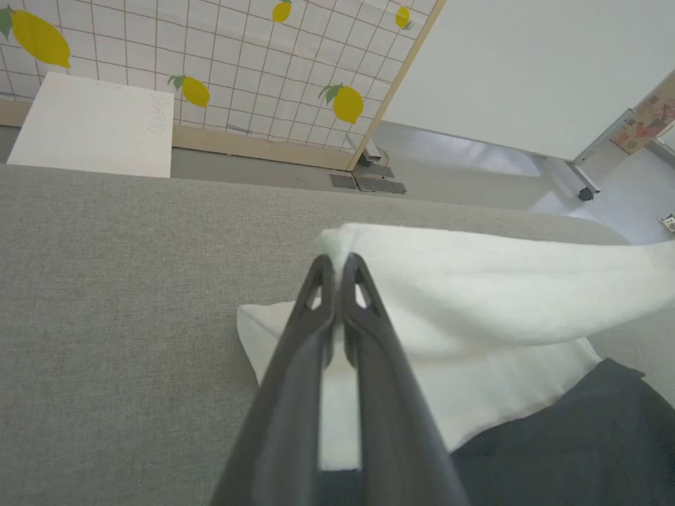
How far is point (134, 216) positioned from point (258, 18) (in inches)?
21.34

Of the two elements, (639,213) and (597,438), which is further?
(639,213)

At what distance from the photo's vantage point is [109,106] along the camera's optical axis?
23.88 inches

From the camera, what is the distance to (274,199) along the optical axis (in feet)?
1.088

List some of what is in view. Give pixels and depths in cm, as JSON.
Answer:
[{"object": "tiled lemon-print panel", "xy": [157, 48], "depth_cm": 61.2}, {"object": "garment", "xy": [494, 287], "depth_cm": 18.3}]

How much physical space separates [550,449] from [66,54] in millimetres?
882

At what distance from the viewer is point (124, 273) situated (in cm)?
22.8

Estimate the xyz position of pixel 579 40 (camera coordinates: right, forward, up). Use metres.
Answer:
(0.758, 1.050, 0.666)

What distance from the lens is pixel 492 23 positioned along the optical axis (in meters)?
0.934

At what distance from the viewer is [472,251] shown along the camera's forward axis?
0.582ft

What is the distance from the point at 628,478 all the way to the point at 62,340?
0.409 metres

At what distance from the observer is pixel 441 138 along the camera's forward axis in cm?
138.7

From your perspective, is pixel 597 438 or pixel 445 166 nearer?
pixel 597 438

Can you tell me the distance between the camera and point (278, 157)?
899 millimetres

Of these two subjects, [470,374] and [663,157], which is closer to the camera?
[470,374]

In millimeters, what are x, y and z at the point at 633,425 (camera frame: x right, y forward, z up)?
(253, 296, -148)

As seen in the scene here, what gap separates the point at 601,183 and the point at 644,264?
1.958 metres

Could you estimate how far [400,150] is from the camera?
1.223 m
